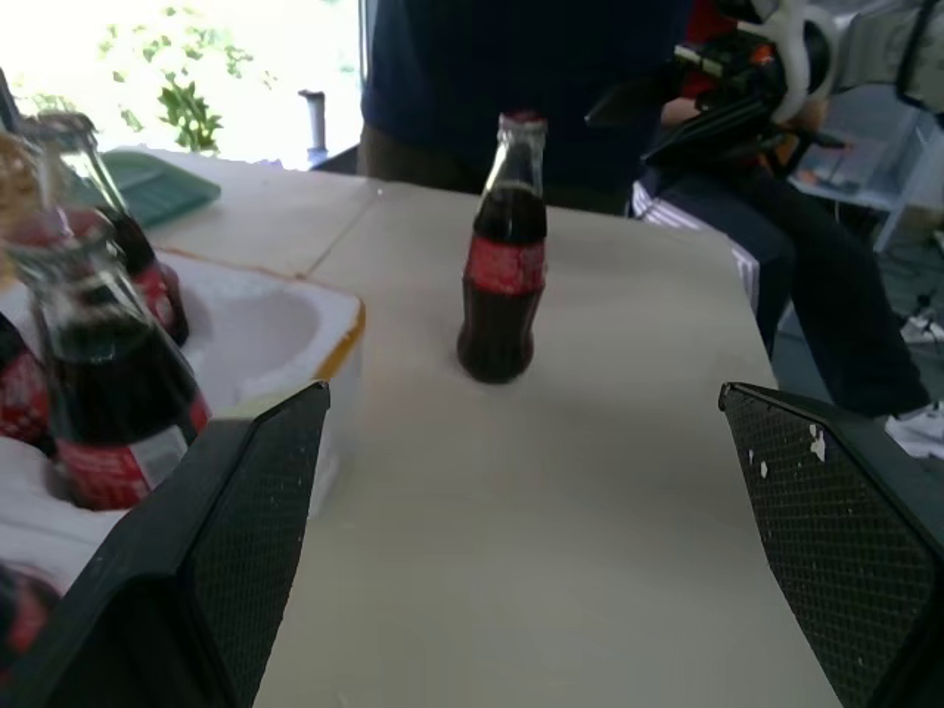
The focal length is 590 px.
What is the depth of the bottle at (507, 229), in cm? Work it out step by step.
Actual size ≈ 17.2 cm
Endpoints: (494, 383), (518, 114)
Size in the image = sqrt((518 - 494)^2 + (383 - 114)^2) = 270 px
Depth = focal length * actual size / size in the image = 590 * 17.2 / 270 = 37.6 cm
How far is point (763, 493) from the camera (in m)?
0.090
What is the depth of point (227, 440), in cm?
7.2
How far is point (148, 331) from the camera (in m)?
0.198
